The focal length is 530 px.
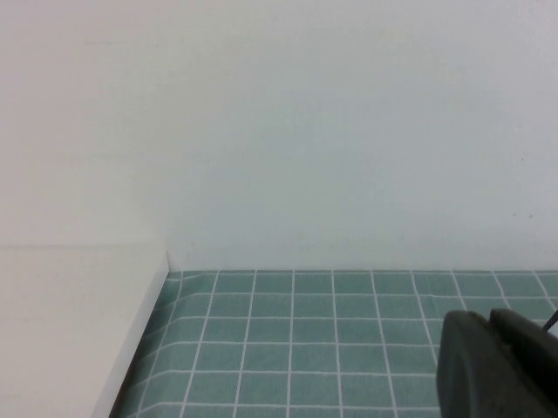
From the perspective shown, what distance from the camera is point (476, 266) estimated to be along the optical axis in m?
0.702

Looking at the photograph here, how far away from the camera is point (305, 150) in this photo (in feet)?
2.074

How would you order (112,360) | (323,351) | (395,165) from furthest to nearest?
1. (395,165)
2. (323,351)
3. (112,360)

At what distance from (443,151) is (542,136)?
0.359 feet

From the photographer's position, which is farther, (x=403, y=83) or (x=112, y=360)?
(x=403, y=83)

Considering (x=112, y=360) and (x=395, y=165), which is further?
(x=395, y=165)

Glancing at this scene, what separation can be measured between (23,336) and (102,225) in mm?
182

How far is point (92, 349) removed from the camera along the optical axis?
543mm

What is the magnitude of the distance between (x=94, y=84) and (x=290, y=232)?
29.6cm

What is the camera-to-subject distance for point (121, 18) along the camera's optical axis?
56.7cm

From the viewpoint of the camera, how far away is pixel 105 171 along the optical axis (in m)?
0.661

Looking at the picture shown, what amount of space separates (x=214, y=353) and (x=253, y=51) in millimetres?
333

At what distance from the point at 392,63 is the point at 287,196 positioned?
0.201m

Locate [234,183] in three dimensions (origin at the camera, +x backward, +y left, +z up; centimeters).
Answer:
(-66.0, 5.8, 4.0)

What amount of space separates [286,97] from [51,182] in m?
0.316

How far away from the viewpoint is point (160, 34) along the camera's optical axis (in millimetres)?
573

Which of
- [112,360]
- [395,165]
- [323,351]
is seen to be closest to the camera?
[112,360]

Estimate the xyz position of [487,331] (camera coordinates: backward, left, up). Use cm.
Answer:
(-10.1, -3.9, -2.2)

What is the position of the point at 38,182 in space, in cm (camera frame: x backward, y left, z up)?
(-67.3, 30.4, 4.2)

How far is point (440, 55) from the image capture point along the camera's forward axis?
0.568m

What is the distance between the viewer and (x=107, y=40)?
0.579 meters

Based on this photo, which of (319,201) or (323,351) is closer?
(323,351)

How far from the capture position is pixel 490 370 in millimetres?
87
